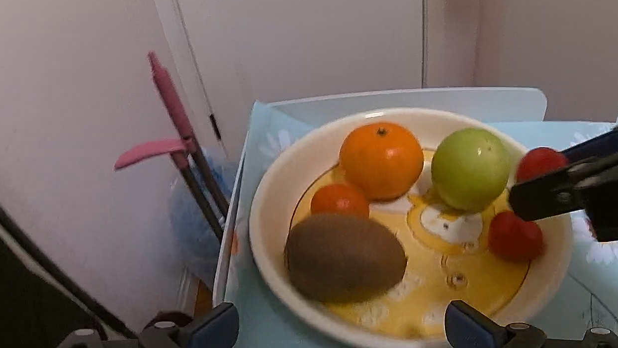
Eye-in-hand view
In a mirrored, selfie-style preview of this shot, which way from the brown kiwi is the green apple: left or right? Left
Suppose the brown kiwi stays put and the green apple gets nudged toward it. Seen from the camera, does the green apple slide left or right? Left
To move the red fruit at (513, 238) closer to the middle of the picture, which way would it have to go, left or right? Left
